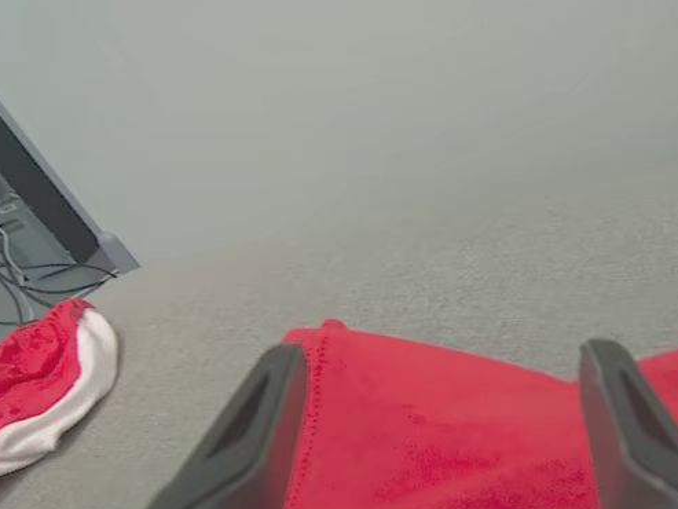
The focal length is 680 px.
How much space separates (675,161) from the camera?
628 millimetres

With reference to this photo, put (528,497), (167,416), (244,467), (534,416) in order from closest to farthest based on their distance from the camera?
1. (244,467)
2. (528,497)
3. (534,416)
4. (167,416)

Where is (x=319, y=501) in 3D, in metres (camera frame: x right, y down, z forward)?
(-0.006, 0.068, 0.185)

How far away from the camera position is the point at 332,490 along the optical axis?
0.185m

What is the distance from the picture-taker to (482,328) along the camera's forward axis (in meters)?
0.291

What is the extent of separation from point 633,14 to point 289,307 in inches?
16.08

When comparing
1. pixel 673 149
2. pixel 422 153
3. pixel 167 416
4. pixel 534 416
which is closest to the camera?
pixel 534 416

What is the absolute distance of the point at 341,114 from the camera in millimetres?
787

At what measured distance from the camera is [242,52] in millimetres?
796

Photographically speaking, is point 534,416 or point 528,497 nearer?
point 528,497

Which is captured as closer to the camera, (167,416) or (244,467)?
(244,467)

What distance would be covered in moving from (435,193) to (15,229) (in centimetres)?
115.7

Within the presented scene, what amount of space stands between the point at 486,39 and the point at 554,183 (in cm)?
16.5

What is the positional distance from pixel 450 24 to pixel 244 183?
1.247 ft

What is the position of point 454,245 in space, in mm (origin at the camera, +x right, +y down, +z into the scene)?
(63, -5, 370)

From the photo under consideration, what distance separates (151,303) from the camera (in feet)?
1.622

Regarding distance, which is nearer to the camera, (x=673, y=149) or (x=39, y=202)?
(x=673, y=149)

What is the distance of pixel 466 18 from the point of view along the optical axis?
2.117 ft

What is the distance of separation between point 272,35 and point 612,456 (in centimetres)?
73.6

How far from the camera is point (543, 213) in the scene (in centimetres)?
35.9

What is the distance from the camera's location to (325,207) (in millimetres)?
889

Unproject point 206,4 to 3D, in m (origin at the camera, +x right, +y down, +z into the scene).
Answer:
(-0.141, -0.269, 0.777)

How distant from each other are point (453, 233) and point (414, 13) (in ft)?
1.178
